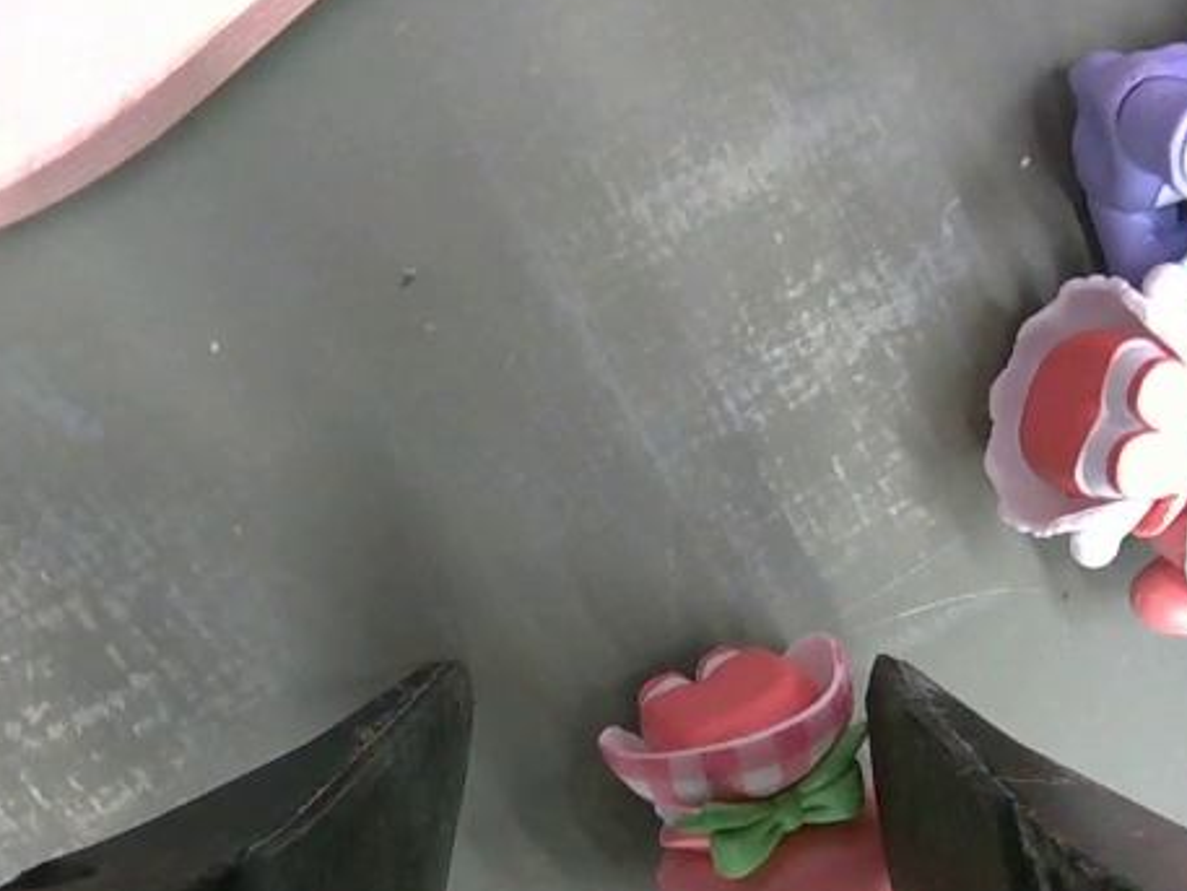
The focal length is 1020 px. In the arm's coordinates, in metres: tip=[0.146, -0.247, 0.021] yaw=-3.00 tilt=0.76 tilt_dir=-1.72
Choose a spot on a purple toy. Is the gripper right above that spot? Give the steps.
Purple toy: at (1183, 125)
Going straight down, the gripper lands at: (663, 688)
Gap right in the picture ~ 0.062 m
Gap up in the picture ~ 0.077 m
Picture right, in the arm's axes = (cos(yaw), sin(yaw)) = (cos(-3.00), sin(-3.00)) = (-0.990, -0.141)
Picture up, in the arm's axes = (-sin(yaw), cos(yaw)) = (0.141, -0.990)
Move = gap right * picture right + gap up * picture up = 0.062 * (-0.990, -0.141) + 0.077 * (0.141, -0.990) = (-0.051, -0.085) m
New position = tip + move = (0.146, -0.247) + (-0.051, -0.085) = (0.095, -0.332) m
Length of the move = sqrt((-0.051)**2 + (-0.085)**2) = 0.099 m
Lined up (within 0.02 m)? 0.099 >= 0.02, so no
